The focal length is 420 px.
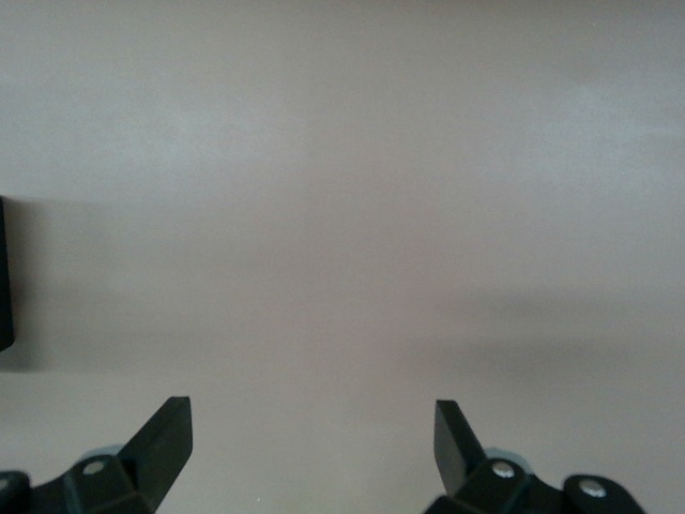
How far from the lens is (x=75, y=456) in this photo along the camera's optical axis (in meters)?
0.627

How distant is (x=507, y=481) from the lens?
9.9cm

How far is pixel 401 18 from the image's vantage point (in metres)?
0.524

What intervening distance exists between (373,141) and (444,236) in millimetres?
159

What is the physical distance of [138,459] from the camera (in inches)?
4.44

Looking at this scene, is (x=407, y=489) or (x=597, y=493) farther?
(x=407, y=489)

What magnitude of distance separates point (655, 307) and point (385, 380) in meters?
0.389

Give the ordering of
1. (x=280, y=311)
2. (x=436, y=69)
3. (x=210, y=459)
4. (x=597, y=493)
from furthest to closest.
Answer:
1. (x=210, y=459)
2. (x=280, y=311)
3. (x=436, y=69)
4. (x=597, y=493)

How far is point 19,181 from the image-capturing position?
1.865 ft

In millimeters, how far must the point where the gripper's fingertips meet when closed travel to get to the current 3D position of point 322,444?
501

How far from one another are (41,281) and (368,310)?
47.1cm

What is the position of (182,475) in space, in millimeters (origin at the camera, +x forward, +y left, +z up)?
(628, 249, -332)

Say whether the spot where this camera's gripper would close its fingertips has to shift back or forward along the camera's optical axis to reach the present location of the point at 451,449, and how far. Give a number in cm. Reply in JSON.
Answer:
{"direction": "back", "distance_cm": 3.7}

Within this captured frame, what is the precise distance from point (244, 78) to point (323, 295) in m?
0.307

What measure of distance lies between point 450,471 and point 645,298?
0.587 meters

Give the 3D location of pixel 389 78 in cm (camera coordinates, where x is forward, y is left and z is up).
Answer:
(53.5, -5.7, 23.3)

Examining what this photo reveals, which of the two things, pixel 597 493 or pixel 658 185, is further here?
pixel 658 185

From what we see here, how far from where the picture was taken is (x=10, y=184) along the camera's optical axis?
569 mm

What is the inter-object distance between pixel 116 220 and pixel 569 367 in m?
0.673

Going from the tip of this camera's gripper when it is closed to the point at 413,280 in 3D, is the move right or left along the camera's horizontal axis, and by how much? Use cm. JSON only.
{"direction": "right", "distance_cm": 10.5}

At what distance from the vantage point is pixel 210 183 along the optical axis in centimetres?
56.2

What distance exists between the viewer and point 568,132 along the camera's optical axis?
0.539m

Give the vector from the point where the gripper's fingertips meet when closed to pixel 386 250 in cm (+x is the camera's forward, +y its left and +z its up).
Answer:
(40.5, -6.8, 7.2)

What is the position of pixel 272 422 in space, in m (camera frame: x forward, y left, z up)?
(0.611, 0.108, -0.242)

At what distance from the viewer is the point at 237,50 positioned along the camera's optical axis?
0.535 meters

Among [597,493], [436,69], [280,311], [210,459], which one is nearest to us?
[597,493]
